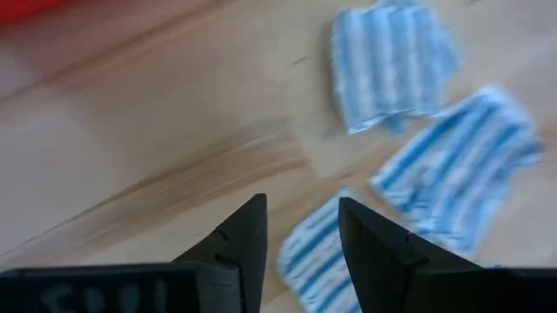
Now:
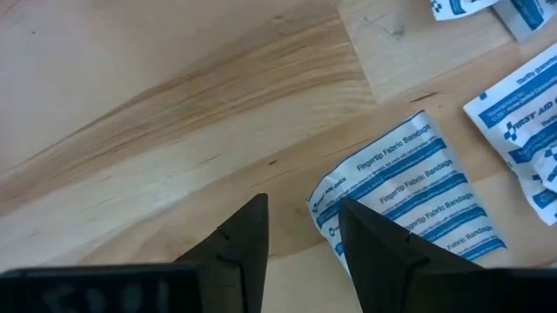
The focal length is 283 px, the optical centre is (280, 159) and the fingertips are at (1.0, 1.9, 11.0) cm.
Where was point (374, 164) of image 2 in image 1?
[319, 224]
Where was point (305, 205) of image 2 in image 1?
[274, 264]
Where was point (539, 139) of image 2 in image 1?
[412, 196]
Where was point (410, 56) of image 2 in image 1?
[335, 151]
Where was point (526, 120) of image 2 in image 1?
[403, 185]
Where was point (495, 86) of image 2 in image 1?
[384, 166]
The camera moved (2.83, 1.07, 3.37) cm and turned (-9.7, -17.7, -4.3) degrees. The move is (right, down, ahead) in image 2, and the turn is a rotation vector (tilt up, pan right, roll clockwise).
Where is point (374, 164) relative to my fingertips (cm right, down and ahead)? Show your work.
In image 1: (319, 224)
Lens distortion: small
Corrected for the turn = (319, 224) rotated by (9.7, 17.7, 4.3) degrees = (409, 185)
Parallax in x = 409 - 374 = 35 px
Pixels from centre = 409 - 280 = 129 px
Depth = (focal length × move right - pixels from centre × move ahead) / parallax = (283 × 2.83 - 129 × 3.37) / 35 = (800.89 - 434.73) / 35 = 366.16 / 35 = 10.5 cm
Right of the camera = (x - centre x) × depth / focal length = (374 - 280) × 10.5 / 283 = 3.5 cm
Down from the camera = (y - centre y) × depth / focal length = (164 - 159) × 10.5 / 283 = 0.2 cm
From the fingertips = (right, down, depth) - fingertips = (3.5, 0.2, 10.5) - (1.0, 1.9, 11.0) = (2.5, -1.7, -0.5) cm
Between the fingers? maybe
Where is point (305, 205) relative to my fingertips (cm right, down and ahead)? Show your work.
In image 1: (274, 264)
Lens distortion: small
Corrected for the turn = (274, 264) rotated by (9.7, 17.7, 4.3) degrees = (356, 217)
Parallax in x = 356 - 305 = 51 px
Pixels from centre = 356 - 280 = 76 px
Depth = (focal length × move right - pixels from centre × move ahead) / parallax = (283 × 2.83 - 76 × 3.37) / 51 = (800.89 - 256.12) / 51 = 544.77 / 51 = 10.7 cm
Right of the camera = (x - centre x) × depth / focal length = (305 - 280) × 10.7 / 283 = 0.9 cm
Down from the camera = (y - centre y) × depth / focal length = (205 - 159) × 10.7 / 283 = 1.7 cm
From the fingertips = (right, down, depth) - fingertips = (0.9, 1.7, 10.7) - (1.0, 1.9, 11.0) = (-0.1, -0.2, -0.3) cm
Between the fingers? yes
